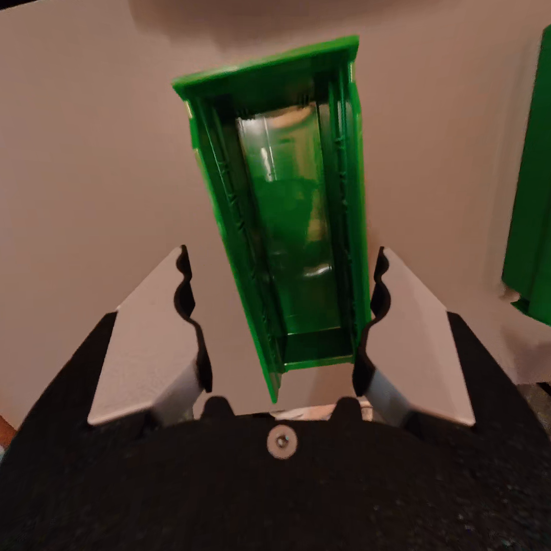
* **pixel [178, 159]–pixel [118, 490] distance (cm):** 29.6
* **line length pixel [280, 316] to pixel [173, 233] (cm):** 16.8
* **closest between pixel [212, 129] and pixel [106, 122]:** pixel [212, 129]
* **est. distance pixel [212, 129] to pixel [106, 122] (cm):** 16.5
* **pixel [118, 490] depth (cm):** 4.6
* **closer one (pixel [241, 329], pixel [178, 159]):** pixel [178, 159]
